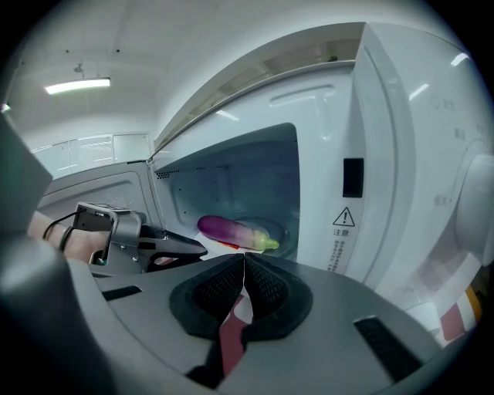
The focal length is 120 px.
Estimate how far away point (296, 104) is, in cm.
5.8
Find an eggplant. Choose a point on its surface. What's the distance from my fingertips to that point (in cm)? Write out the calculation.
Where the fingertips would meet: pixel (238, 250), depth ≈ 10.7 cm
Eggplant: pixel (217, 228), depth ≈ 21.2 cm
Forward = object depth − fingertip depth = 21.2 − 10.7 = 10.5 cm
Right of the fingertips ≈ -4.7 cm
Down from the fingertips ≈ 1.0 cm
Total distance = √(forward² + right² + down²) = √(10.5² + (-4.7)² + 1.0²) = 11.5 cm
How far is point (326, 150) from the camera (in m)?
0.06
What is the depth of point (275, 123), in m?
0.07
